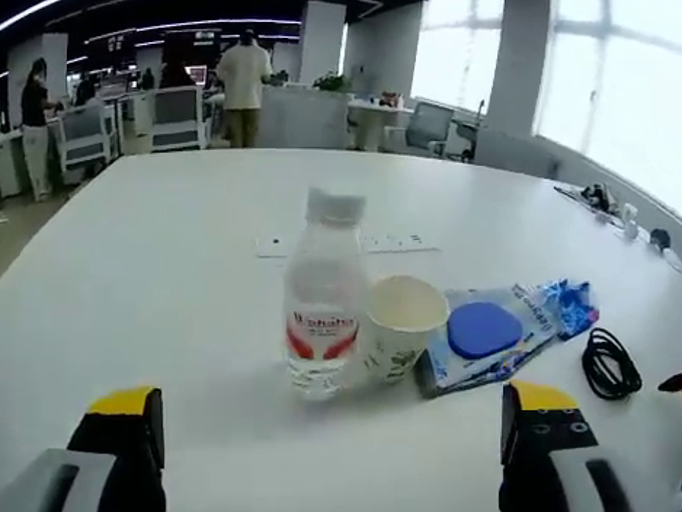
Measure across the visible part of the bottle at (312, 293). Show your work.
Real span ≈ 4.7 cm
Edge pixels: (285, 288), (361, 302)
Apparent span = √((361 − 285)² + (302 − 288)²) = 77 px
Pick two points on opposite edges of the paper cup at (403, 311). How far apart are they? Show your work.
Real span ≈ 8.9 cm
Edge pixels: (364, 365), (425, 282)
Apparent span = √((425 − 364)² + (365 − 282)²) = 103 px
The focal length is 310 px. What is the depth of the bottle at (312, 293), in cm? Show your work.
Depth = focal length × real span / apparent span = 310 × 4.7 / 77 = 18.9 cm
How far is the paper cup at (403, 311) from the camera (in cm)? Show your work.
Depth = focal length × real span / apparent span = 310 × 8.9 / 103 = 26.8 cm
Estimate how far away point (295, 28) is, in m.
4.924
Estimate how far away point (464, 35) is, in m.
2.802
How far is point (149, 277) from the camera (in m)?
0.342
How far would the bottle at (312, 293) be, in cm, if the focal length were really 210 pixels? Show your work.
Depth = focal length × real span / apparent span = 210 × 4.7 / 77 = 12.8 cm
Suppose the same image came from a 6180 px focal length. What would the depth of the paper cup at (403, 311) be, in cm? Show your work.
Depth = focal length × real span / apparent span = 6180 × 8.9 / 103 = 534.0 cm
